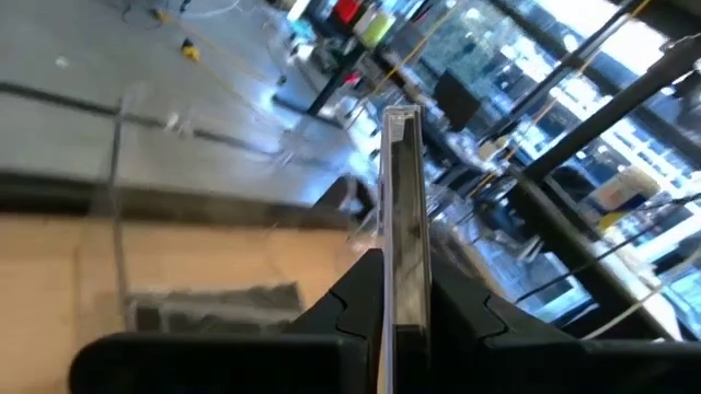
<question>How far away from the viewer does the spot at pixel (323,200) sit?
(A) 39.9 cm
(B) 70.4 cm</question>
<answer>A</answer>
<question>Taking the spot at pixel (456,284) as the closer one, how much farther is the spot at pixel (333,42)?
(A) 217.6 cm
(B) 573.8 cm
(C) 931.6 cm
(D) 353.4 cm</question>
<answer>D</answer>
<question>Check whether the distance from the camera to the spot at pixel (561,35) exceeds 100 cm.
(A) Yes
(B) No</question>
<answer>A</answer>
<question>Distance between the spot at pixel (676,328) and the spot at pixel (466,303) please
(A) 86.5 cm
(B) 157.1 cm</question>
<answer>A</answer>
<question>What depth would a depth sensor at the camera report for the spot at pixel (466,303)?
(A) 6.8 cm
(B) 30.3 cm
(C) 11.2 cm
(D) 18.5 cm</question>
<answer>A</answer>
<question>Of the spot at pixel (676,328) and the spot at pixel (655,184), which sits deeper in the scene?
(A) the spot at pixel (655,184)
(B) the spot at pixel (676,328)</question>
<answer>A</answer>
